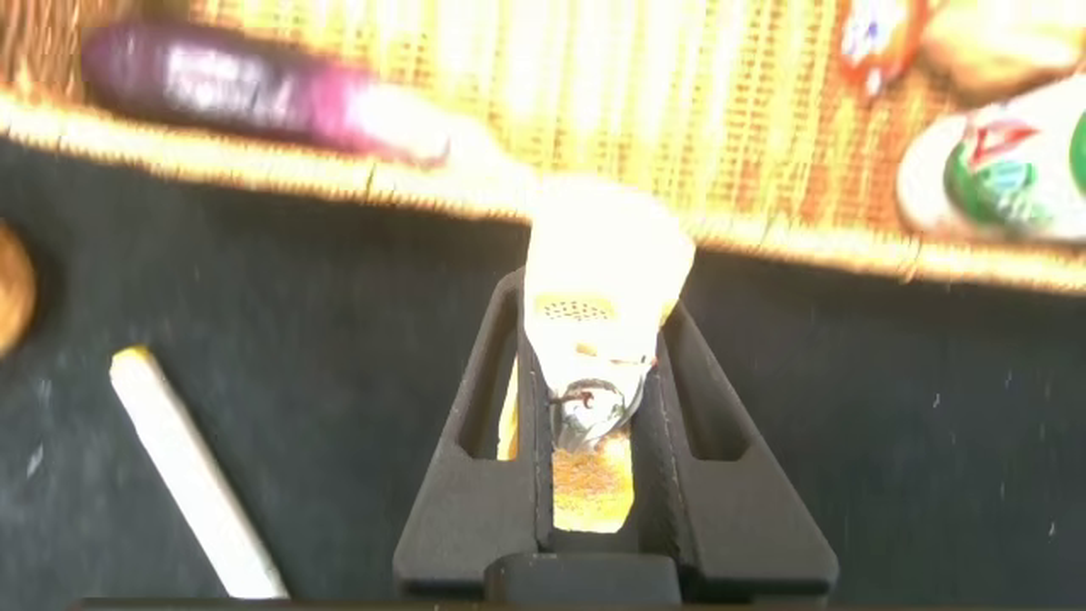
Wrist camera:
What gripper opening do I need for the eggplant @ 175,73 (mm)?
Roughly 34 millimetres.
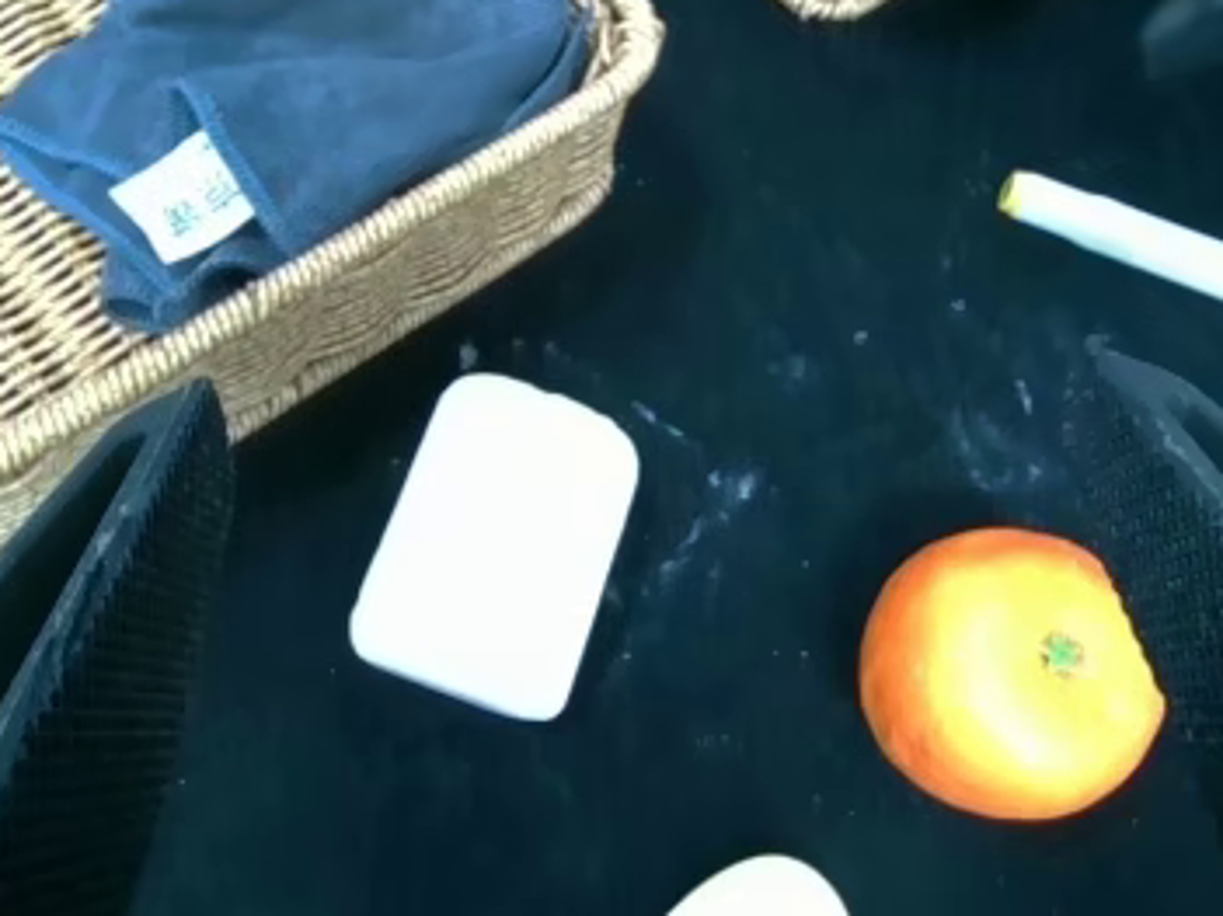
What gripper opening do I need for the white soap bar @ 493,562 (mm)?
Roughly 59 millimetres.
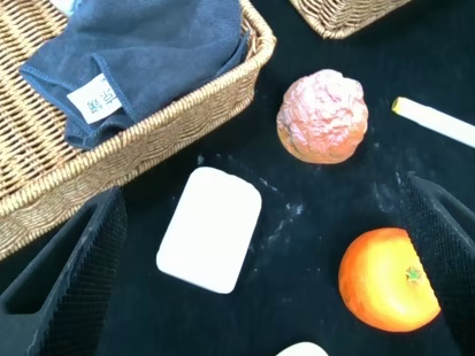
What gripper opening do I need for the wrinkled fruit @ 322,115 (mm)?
Roughly 69 millimetres.
